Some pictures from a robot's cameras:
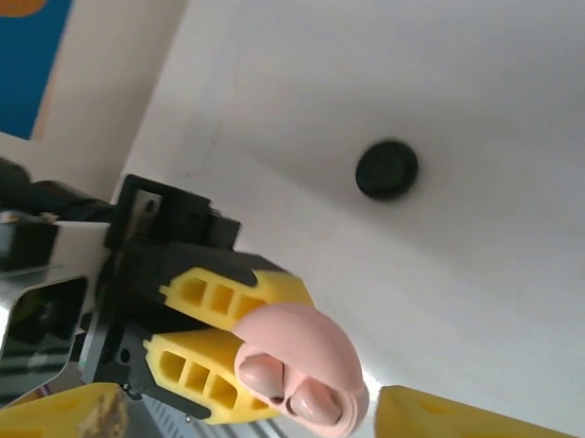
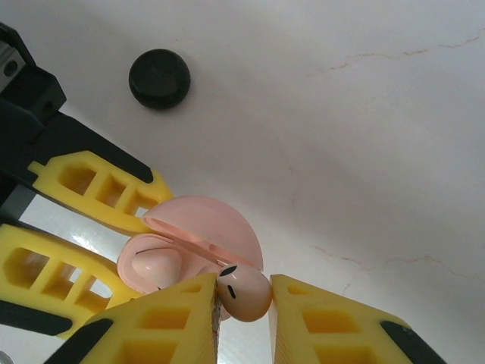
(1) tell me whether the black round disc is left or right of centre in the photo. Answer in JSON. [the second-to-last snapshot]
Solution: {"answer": "right"}
